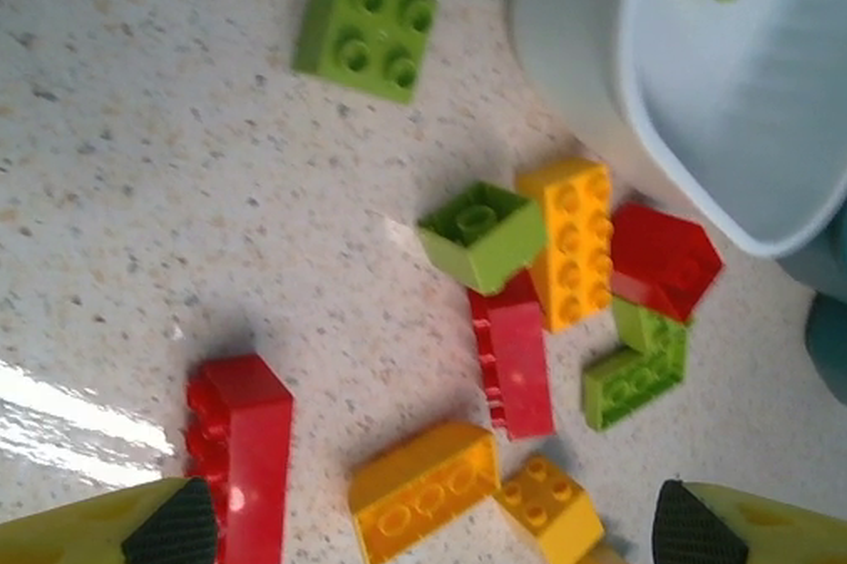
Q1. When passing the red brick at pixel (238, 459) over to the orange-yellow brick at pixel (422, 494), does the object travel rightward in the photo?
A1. Yes.

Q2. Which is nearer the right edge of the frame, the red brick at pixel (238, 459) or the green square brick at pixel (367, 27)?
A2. The green square brick.

